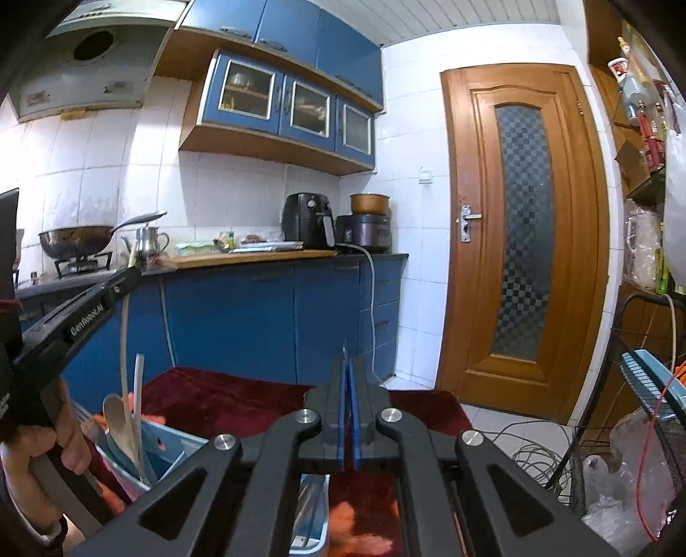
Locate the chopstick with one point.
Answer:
(123,343)

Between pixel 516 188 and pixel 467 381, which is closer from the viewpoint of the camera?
pixel 516 188

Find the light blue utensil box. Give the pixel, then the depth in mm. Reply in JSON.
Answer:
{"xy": [172, 450], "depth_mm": 166}

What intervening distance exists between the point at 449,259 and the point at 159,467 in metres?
1.348

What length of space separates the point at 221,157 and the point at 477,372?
1702 millimetres

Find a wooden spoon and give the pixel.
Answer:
[118, 418]

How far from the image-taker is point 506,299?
108.9 cm

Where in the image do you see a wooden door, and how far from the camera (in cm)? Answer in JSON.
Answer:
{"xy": [519, 240], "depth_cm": 100.7}

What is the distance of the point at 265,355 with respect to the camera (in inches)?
34.73

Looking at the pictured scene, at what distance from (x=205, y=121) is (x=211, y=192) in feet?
1.351

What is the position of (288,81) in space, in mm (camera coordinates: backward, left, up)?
(-917, 262, 1031)

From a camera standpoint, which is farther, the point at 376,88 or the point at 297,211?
the point at 376,88

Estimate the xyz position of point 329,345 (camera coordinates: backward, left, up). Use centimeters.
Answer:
(-112.6, 6.4, -21.0)

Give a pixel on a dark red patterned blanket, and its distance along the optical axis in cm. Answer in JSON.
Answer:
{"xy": [240, 399], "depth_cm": 38.6}

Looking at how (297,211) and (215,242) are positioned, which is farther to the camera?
(297,211)

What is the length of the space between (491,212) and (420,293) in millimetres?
609

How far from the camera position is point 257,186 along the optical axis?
1.260 metres

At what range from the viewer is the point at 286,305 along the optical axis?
927 millimetres

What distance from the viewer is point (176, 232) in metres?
0.993

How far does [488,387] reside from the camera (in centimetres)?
117.0

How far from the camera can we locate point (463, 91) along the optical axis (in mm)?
965

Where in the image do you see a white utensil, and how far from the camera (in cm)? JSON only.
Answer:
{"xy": [138, 386], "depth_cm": 17.0}

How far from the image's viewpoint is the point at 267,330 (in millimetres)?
877
